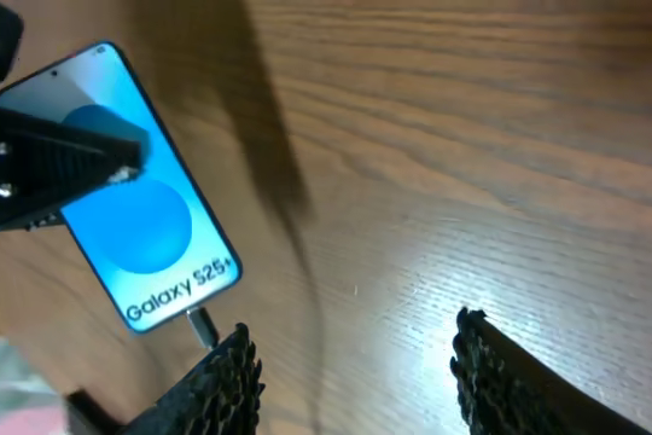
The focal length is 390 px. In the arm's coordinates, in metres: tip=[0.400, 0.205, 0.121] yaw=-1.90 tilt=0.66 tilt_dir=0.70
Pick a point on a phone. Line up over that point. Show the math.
Phone: at (144, 225)
Spot straight below the gripper: (484, 262)
Gap right in the picture ≈ -0.169 m
Gap up in the picture ≈ 0.015 m
Picture right, in the arm's axes = (cos(yaw), sin(yaw)) = (cos(-1.90), sin(-1.90)) = (-0.323, -0.946)
Picture up, in the arm's axes = (-sin(yaw), cos(yaw)) = (0.946, -0.323)
Move = gap right × picture right + gap up × picture up = -0.169 × (-0.323, -0.946) + 0.015 × (0.946, -0.323) = (0.069, 0.155) m
Target = tip + move = (0.400, 0.205) + (0.069, 0.155) = (0.469, 0.360) m
Length of the move = √(0.069² + 0.155²) = 0.170 m
Lined up to begin with (within 0.02 m)? 0.170 ≥ 0.02, so no
